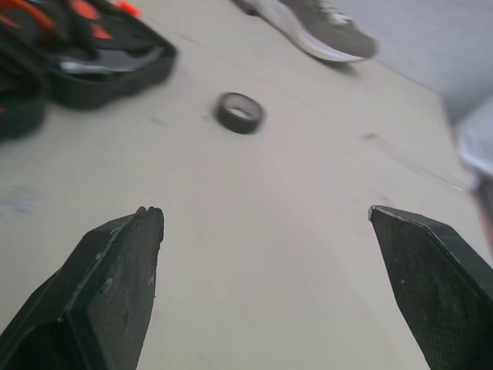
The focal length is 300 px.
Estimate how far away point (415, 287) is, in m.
0.076
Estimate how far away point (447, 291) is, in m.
0.064
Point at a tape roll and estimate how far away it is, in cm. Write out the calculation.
Pixel: (239, 113)
Edge pixels: (217, 102), (260, 124)
Span in pixels = sqrt((260 - 217)^2 + (124 - 102)^2) = 48 px
Actual span: about 4.5 cm
Depth = focal length * actual span / span in pixels = 300 * 4.5 / 48 = 28.1 cm
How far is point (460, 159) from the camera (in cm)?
45.4
